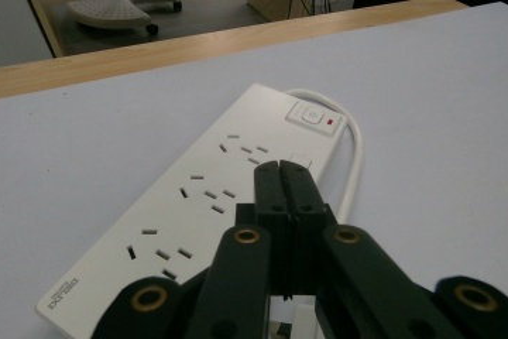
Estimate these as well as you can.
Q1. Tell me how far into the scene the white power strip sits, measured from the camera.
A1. Somewhere near 6.5 in.

